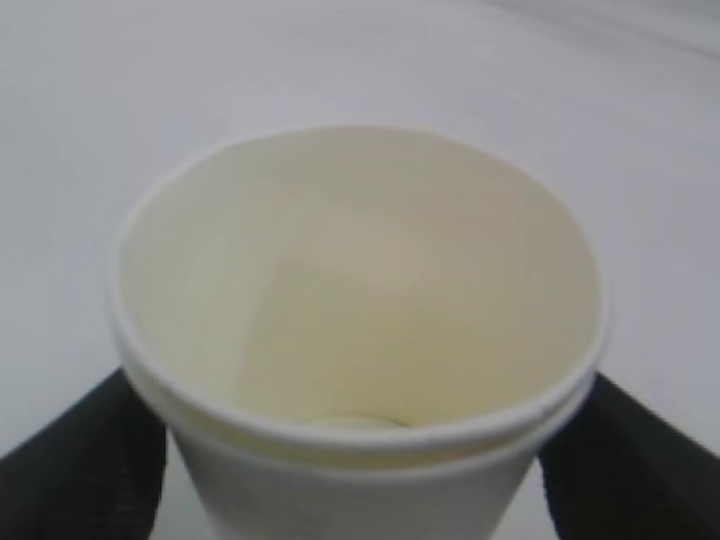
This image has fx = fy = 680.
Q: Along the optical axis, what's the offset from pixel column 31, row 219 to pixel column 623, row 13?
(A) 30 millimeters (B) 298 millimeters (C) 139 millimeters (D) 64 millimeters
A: (C) 139 millimeters
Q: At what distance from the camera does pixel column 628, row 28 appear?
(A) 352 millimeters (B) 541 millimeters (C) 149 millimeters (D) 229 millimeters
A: (A) 352 millimeters
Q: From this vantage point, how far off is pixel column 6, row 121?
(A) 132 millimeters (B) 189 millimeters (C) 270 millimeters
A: (C) 270 millimeters
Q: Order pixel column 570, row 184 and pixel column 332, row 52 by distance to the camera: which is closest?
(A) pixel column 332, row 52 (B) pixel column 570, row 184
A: (B) pixel column 570, row 184
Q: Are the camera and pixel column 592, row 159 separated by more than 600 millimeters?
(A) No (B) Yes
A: (A) No
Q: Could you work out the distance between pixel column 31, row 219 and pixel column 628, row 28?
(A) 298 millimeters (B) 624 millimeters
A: (A) 298 millimeters
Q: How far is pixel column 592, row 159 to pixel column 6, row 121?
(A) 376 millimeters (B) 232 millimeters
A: (B) 232 millimeters
